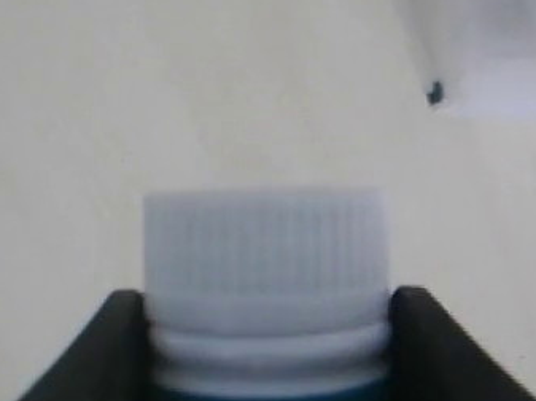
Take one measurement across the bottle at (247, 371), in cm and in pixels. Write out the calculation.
True size ~ 3.1 cm
Edge pixels: (153, 373), (385, 370)
Apparent size = sqrt((385 - 153)**2 + (373 - 370)**2) = 232 px
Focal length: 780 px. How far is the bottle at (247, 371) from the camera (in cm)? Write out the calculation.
Depth = focal length * true size / apparent size = 780 * 3.1 / 232 = 10.4 cm
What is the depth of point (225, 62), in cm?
27.4
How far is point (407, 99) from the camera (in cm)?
30.4
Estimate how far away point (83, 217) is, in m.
0.259
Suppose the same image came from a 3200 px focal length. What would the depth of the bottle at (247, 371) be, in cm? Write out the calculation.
Depth = focal length * true size / apparent size = 3200 * 3.1 / 232 = 42.8 cm
